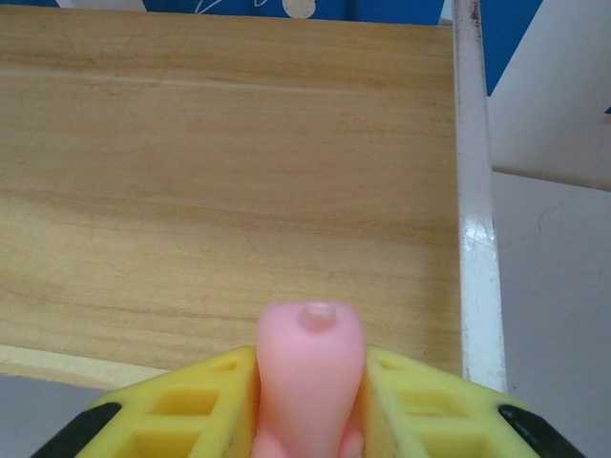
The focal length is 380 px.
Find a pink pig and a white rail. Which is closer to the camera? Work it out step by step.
Pink pig: at (310, 391), depth ~ 7.5 cm
White rail: at (473, 191), depth ~ 12.9 cm
Comparison: 7.5 < 12.9
Answer: pink pig
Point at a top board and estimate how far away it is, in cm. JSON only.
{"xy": [221, 172], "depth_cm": 16.6}
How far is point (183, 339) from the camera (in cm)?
13.6
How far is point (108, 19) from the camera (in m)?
0.214
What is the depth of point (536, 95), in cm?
42.1
